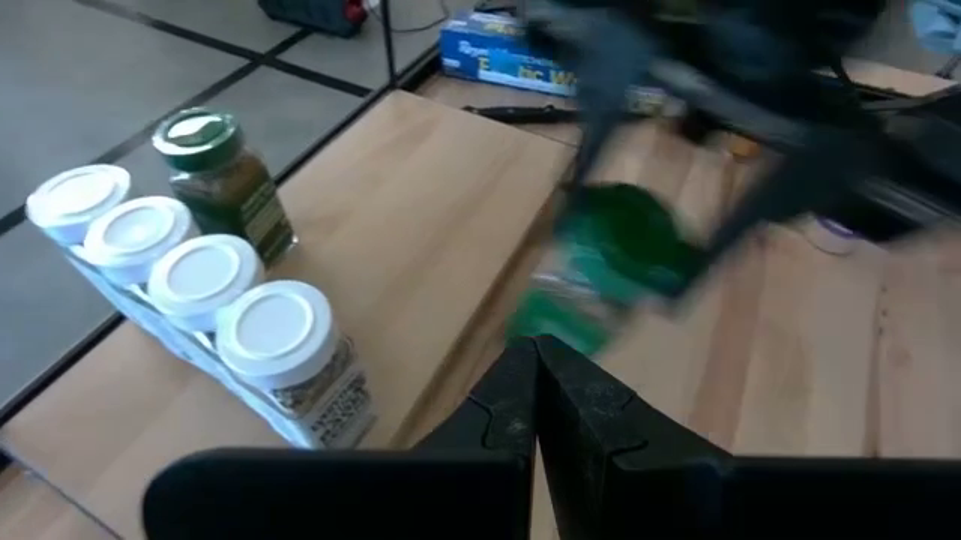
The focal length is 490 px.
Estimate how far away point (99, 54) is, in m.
2.121
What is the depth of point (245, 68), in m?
2.076
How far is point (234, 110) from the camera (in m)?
1.883
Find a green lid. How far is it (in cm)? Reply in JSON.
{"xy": [198, 137], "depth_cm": 26.5}
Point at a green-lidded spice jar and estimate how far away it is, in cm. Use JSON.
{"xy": [221, 182], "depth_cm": 27.6}
